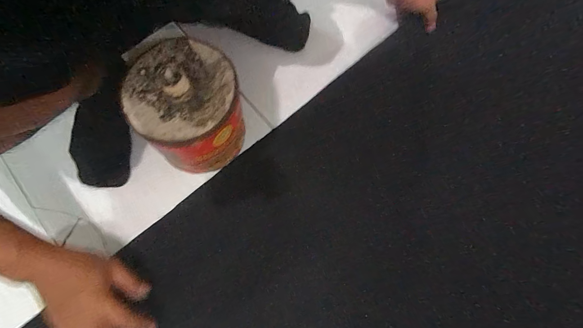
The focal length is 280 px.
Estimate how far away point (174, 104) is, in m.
0.341
